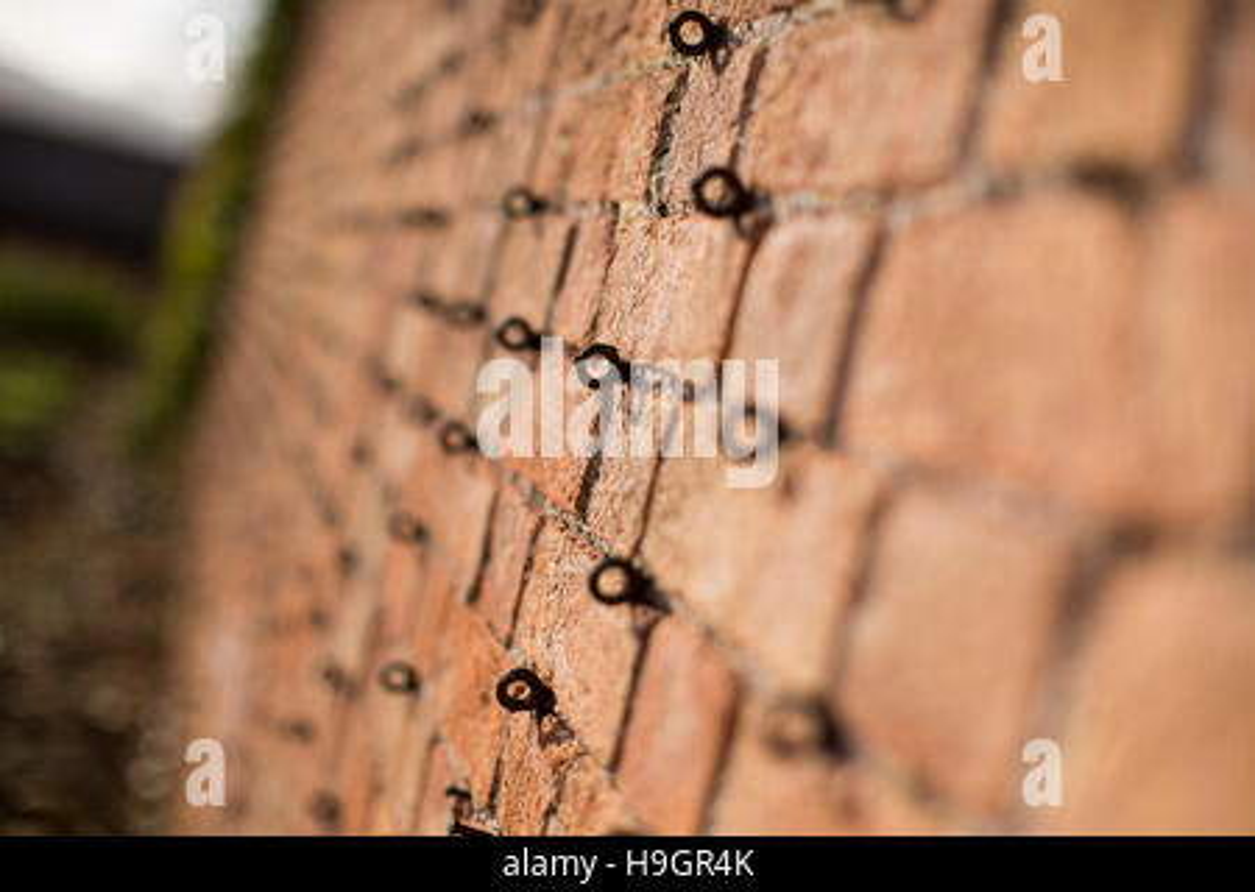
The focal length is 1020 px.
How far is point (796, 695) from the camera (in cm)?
27.5
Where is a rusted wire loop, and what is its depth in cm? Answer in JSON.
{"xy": [804, 728], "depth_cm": 26.5}
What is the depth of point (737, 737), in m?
0.296
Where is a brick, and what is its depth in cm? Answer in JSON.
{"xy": [955, 642], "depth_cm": 23.9}
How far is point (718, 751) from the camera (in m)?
0.303
